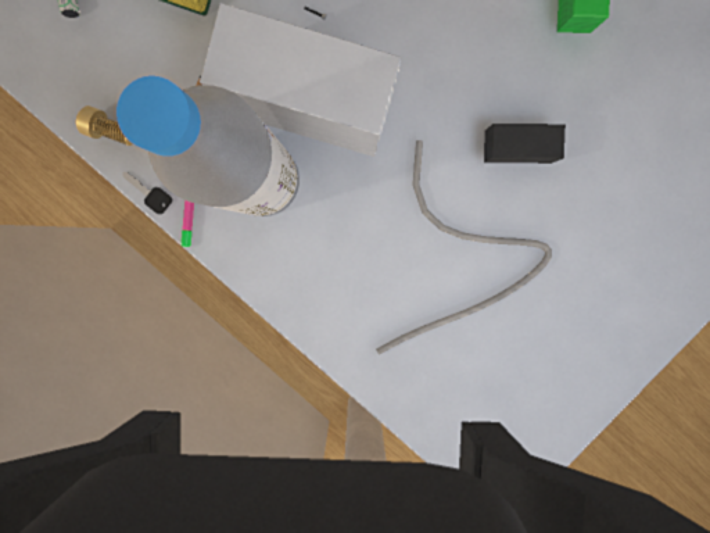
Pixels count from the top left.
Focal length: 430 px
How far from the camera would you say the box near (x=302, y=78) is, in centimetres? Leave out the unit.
29.3

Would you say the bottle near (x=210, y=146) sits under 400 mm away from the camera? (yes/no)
yes

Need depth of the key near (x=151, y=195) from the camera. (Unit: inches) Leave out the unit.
14.9

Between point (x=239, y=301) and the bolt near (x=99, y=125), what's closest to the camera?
bolt near (x=99, y=125)

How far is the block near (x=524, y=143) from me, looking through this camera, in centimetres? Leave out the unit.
35.2

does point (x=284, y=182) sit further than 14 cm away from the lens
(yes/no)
yes

